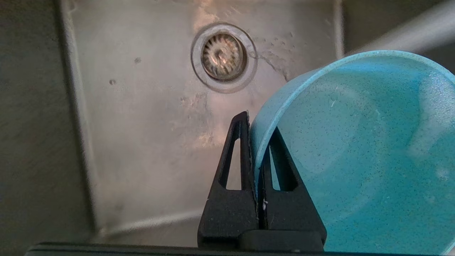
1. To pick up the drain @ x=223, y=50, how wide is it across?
About 12.2 centimeters.
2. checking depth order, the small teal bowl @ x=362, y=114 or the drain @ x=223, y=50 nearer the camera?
The small teal bowl.
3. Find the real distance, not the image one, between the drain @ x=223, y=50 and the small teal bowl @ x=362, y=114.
About 31.4 centimeters.
